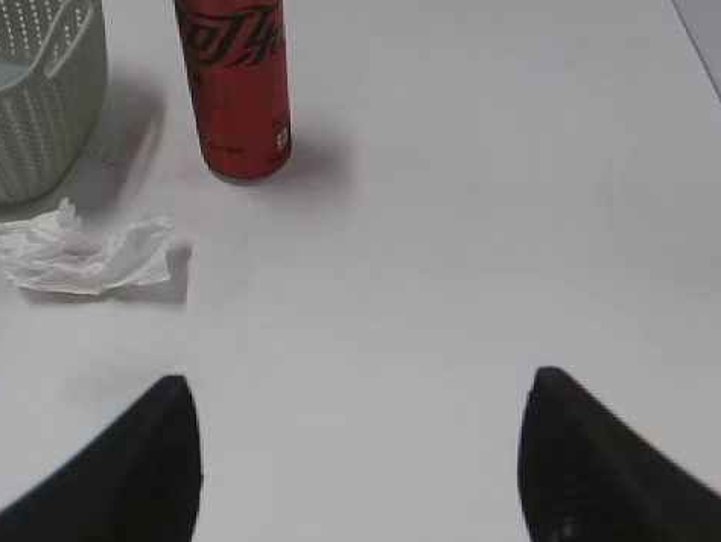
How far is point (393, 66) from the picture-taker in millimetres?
567

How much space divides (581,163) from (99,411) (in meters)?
0.335

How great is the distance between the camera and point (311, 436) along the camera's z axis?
368mm

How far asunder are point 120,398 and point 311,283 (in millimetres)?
119

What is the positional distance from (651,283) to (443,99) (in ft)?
0.662

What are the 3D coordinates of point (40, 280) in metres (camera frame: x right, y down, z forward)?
(-0.171, 0.005, 0.404)

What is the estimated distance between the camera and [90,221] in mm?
452

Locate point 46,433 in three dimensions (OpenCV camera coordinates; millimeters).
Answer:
(-151, 78, 363)

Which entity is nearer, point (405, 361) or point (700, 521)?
point (700, 521)

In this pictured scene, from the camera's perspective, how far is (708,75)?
56.5 centimetres

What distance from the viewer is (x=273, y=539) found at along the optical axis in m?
0.335

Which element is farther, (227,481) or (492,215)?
(492,215)

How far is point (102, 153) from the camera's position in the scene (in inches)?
19.45

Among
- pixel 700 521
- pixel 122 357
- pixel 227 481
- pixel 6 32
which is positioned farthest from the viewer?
pixel 6 32

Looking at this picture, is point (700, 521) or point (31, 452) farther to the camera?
point (31, 452)

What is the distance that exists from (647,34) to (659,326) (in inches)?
11.57

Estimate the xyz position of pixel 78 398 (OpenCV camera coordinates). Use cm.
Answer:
(-14.1, 6.3, 37.6)

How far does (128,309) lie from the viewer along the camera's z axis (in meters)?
0.414

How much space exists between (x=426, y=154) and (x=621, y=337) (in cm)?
17.8

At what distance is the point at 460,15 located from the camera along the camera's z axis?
24.05 inches

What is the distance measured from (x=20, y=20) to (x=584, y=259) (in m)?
0.404

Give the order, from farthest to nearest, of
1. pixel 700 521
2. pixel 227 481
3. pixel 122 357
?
pixel 122 357
pixel 227 481
pixel 700 521

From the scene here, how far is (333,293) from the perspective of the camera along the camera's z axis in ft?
1.394
